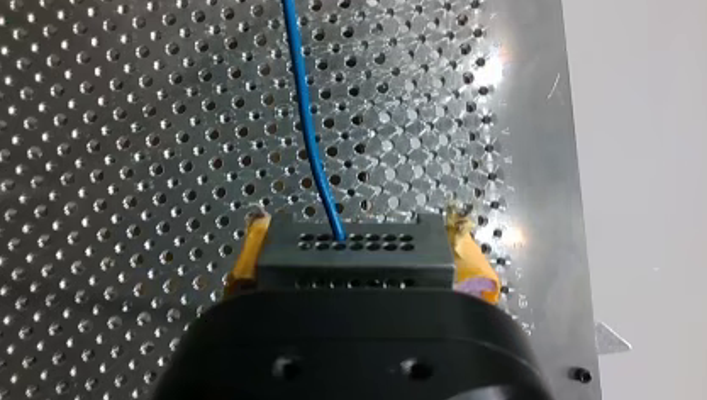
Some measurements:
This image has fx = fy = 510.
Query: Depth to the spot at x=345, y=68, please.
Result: 35.6 centimeters
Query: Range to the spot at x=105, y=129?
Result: 35.1 centimeters
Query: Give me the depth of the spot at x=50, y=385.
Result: 34.7 centimeters
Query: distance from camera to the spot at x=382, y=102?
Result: 35.7 centimeters
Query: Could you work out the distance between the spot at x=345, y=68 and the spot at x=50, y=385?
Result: 29.8 centimeters
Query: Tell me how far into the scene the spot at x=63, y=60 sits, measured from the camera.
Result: 34.8 centimeters
